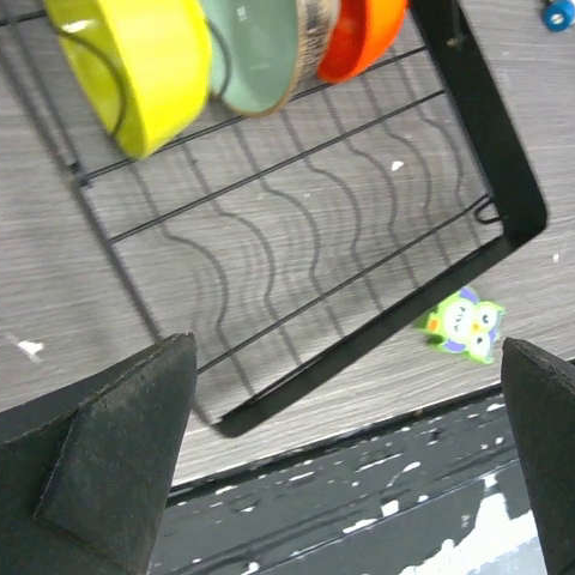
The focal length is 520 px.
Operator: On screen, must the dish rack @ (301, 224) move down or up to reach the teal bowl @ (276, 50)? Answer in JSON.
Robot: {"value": "up"}
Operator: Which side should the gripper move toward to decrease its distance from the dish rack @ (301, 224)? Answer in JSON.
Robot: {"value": "left"}
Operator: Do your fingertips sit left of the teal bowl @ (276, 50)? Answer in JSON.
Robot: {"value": false}
